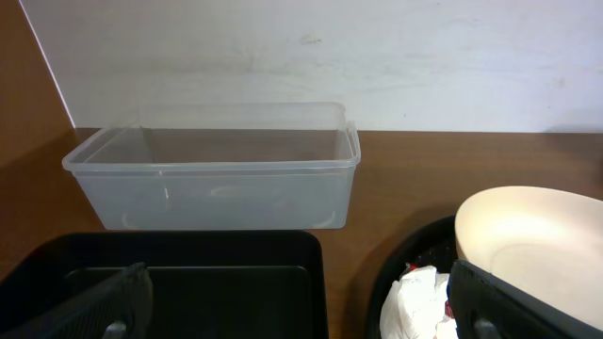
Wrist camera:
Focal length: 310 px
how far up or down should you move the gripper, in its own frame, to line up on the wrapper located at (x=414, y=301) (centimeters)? The gripper should go 10.8cm down.
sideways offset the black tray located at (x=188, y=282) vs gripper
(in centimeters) My estimate is 11.0cm to the left.
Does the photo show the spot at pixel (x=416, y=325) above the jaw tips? No.
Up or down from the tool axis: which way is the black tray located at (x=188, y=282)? Move down.
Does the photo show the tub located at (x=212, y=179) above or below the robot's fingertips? The tub located at (x=212, y=179) appears above the robot's fingertips in the photo.
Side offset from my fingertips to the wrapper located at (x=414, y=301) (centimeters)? Approximately 8.1cm to the right.
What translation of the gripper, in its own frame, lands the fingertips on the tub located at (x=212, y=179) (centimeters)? Shift 9.1cm to the left, 7.2cm down and 20.3cm forward.
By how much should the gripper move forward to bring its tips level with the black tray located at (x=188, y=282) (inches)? 5.8in in the pointing direction.
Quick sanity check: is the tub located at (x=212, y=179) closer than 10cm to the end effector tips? No
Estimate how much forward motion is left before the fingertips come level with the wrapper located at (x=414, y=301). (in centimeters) Roughly 8.4cm.
